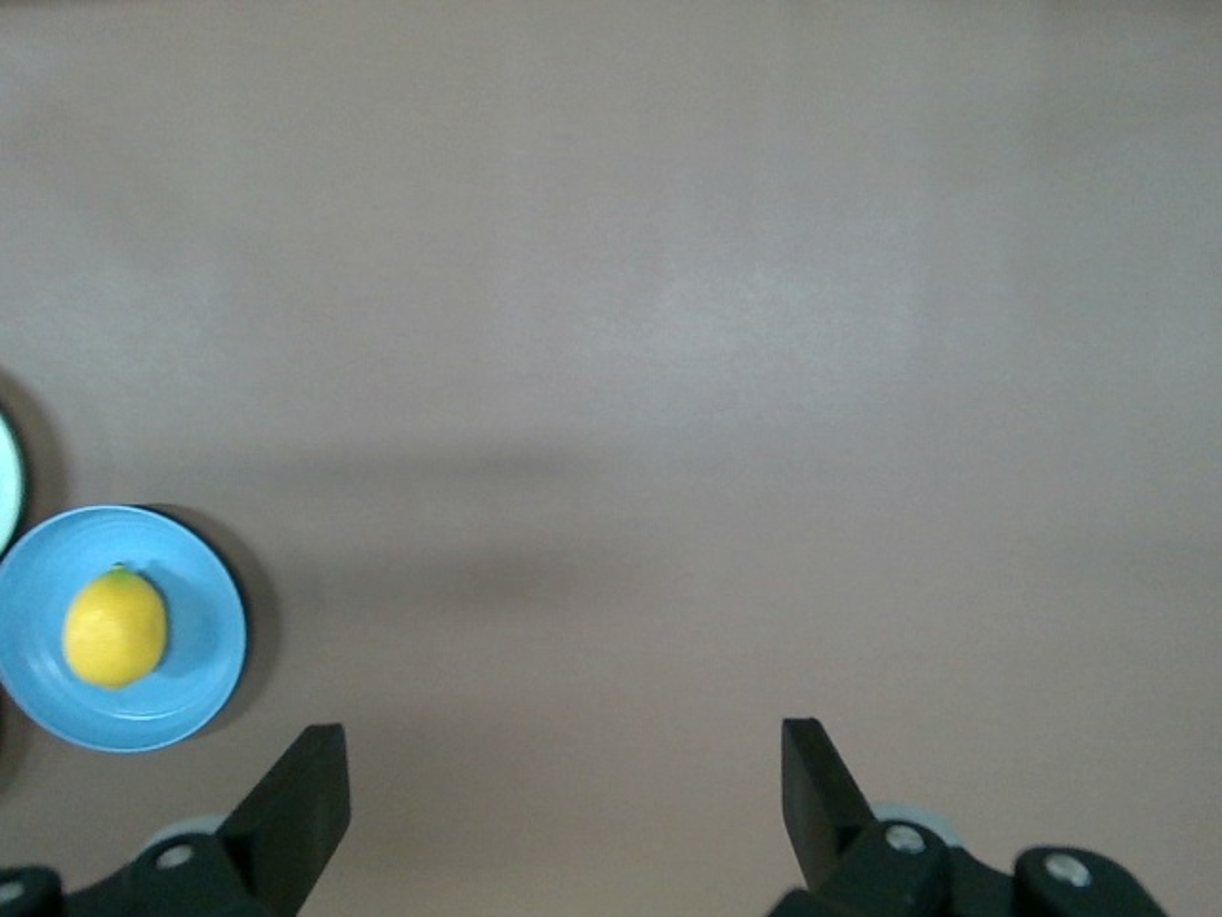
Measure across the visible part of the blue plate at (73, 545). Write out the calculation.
True size ≈ 19.6 cm
Opposite edges: (123, 507), (123, 751)
Size in pixels = 751 − 507 = 244 px
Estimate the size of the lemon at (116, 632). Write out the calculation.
True size ≈ 7.6 cm
Opposite edges: (78, 594), (152, 668)
Size in pixels = √((152 − 78)² + (668 − 594)²) = 105 px
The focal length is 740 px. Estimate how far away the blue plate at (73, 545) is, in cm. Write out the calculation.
Distance = focal length × true size / size in pixels = 740 × 19.6 / 244 = 59.4 cm
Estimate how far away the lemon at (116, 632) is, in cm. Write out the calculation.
Distance = focal length × true size / size in pixels = 740 × 7.6 / 105 = 53.6 cm
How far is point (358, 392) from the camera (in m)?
0.578
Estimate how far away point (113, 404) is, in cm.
58.0
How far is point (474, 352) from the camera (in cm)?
57.5
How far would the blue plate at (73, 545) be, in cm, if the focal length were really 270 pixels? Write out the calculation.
Distance = focal length × true size / size in pixels = 270 × 19.6 / 244 = 21.7 cm
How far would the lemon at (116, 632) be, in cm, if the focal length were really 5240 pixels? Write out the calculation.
Distance = focal length × true size / size in pixels = 5240 × 7.6 / 105 = 379.3 cm
